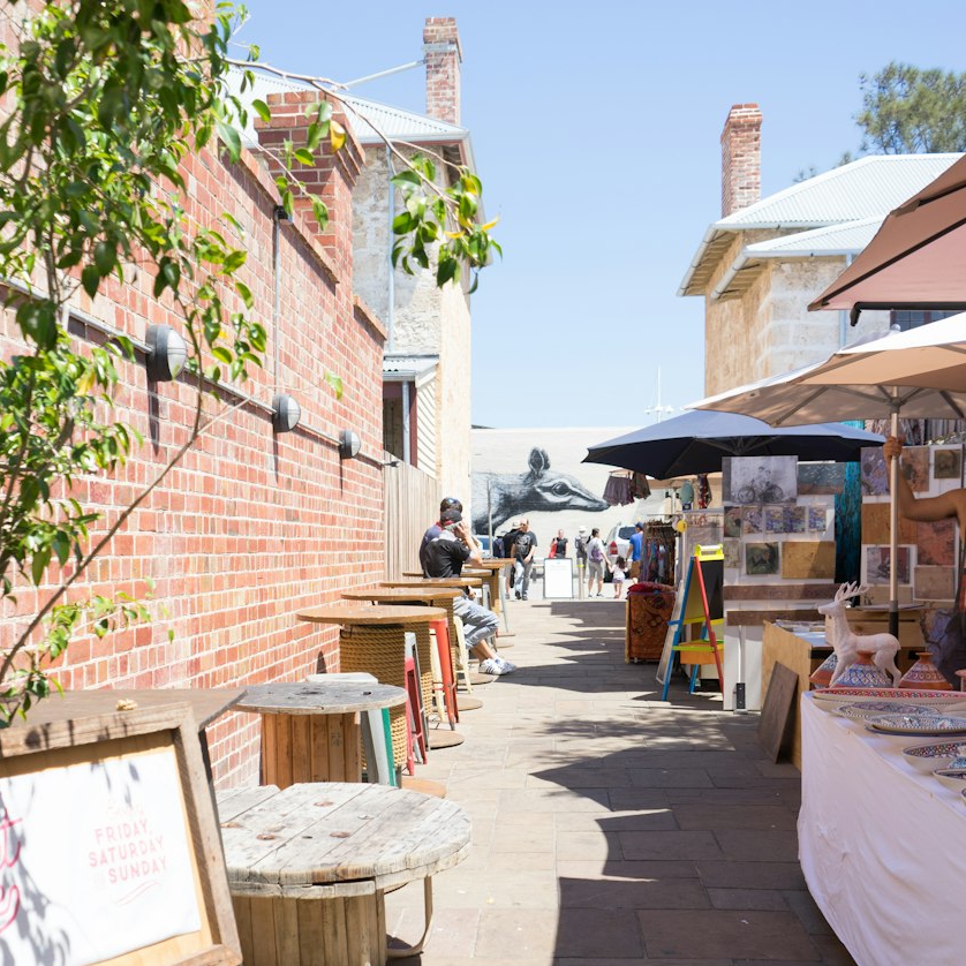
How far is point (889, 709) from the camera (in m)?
4.227
